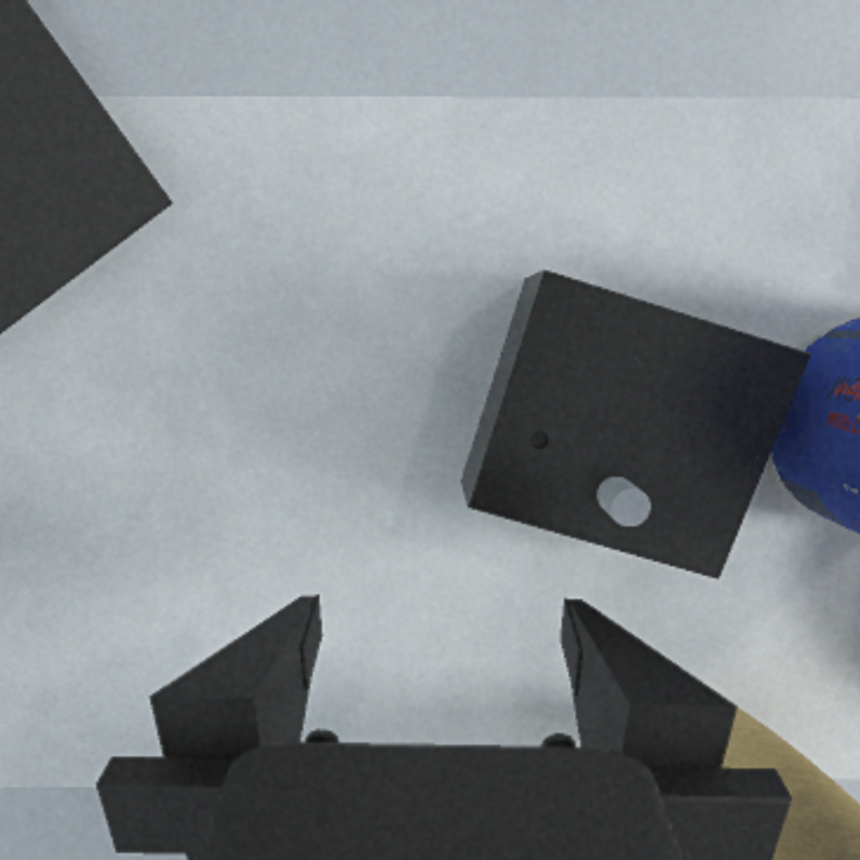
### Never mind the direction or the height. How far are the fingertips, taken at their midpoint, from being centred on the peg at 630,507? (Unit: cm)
5.2

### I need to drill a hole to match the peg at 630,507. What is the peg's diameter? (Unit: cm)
1.0

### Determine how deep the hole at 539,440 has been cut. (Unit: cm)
0.3

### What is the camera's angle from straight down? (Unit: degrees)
9

